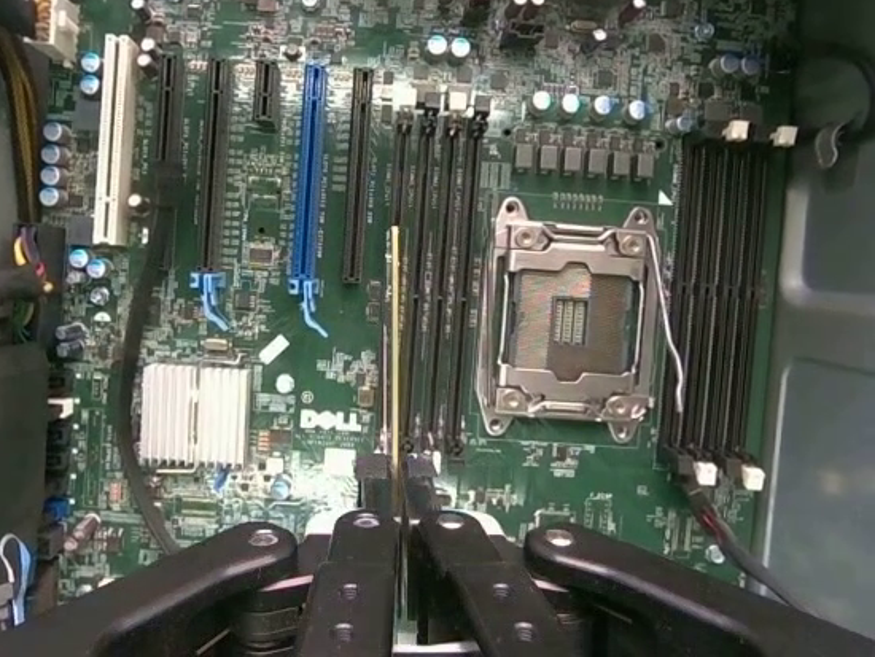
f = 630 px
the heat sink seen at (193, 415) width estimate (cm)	4.5
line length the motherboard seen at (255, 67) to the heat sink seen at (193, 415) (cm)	15.2
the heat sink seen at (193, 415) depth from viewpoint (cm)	26.8
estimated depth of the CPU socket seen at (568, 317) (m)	0.273
